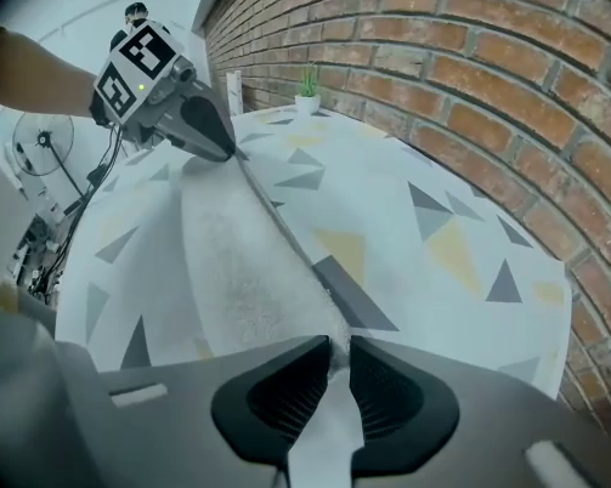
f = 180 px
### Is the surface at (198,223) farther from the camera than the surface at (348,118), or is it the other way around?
I think the surface at (348,118).

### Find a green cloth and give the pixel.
I can't answer that: there isn't a green cloth in the photo.

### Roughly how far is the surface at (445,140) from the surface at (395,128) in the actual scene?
10.8 centimeters or so.

